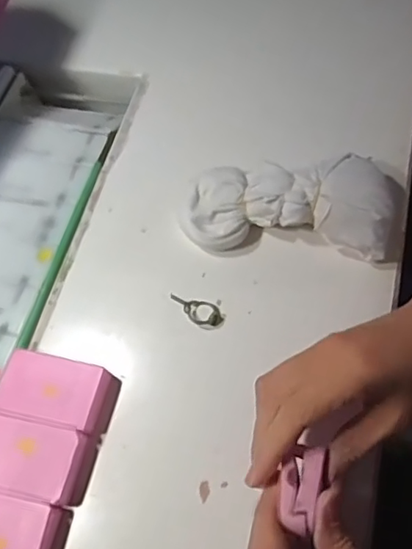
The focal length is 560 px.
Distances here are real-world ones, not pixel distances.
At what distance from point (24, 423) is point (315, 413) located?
0.20 m

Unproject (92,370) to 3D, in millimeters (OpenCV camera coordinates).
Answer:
(-76, 65, 407)

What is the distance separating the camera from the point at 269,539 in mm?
279

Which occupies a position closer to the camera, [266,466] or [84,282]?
[266,466]

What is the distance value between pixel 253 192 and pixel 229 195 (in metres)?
0.02

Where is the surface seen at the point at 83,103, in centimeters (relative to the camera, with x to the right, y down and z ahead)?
(-11.7, -16.8, 55.3)

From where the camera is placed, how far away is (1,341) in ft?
1.42

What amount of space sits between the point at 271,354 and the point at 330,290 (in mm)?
65

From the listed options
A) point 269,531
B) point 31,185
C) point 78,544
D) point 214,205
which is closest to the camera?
point 269,531

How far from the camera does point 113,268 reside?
44.8 centimetres

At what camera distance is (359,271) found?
16.32 inches

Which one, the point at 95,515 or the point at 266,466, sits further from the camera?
the point at 95,515

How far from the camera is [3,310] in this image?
1.451 feet

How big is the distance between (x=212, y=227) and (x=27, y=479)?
20.8cm

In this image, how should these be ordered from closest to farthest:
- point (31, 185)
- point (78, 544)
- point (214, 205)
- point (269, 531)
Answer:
point (269, 531) < point (78, 544) < point (214, 205) < point (31, 185)

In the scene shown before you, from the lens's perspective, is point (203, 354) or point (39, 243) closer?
point (203, 354)

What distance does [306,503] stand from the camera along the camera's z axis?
0.29 m

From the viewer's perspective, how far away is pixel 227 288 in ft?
1.40

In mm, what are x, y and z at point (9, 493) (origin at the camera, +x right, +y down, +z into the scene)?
(-121, 136, 377)

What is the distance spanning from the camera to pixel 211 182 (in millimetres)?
435

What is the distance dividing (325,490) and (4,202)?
344mm

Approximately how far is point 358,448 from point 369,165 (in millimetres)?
209

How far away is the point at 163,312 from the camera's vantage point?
0.43 meters
